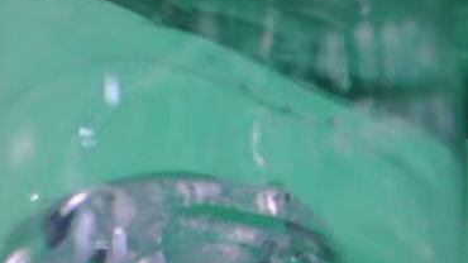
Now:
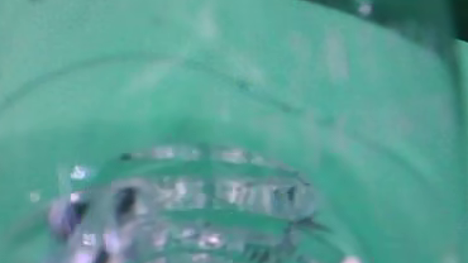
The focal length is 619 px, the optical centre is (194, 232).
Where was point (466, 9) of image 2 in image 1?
out of view
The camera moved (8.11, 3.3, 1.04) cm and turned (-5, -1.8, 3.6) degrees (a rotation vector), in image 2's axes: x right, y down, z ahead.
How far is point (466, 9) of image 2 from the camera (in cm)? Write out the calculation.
Match in image 1: out of view, so can't triangulate
Depth: about 45.5 cm
